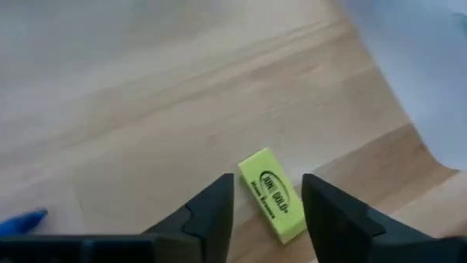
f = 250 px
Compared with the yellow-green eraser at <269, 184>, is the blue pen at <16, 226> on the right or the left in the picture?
Left

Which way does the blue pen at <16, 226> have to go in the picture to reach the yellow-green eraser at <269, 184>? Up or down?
Up

